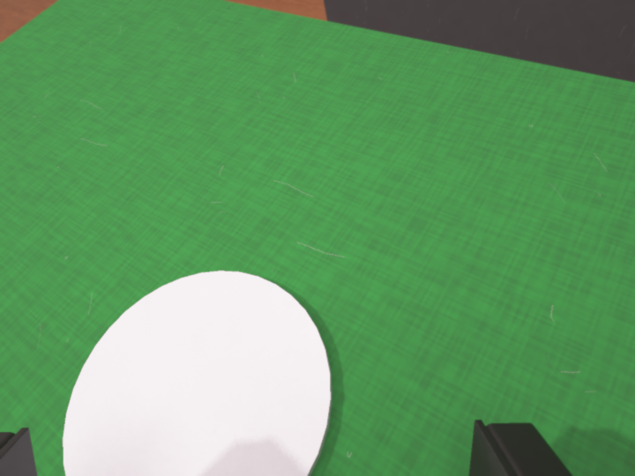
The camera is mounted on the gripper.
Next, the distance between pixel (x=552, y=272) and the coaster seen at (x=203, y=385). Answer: Around 12.7 centimeters
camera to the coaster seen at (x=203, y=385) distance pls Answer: Around 15.1 centimeters
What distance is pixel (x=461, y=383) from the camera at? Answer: Around 13.9 centimeters
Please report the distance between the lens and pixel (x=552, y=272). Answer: Around 15.3 centimeters
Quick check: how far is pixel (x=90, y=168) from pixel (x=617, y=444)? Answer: Around 24.8 centimeters
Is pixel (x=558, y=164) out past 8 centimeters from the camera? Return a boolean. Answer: True
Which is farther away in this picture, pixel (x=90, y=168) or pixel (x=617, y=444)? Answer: Pixel (x=90, y=168)
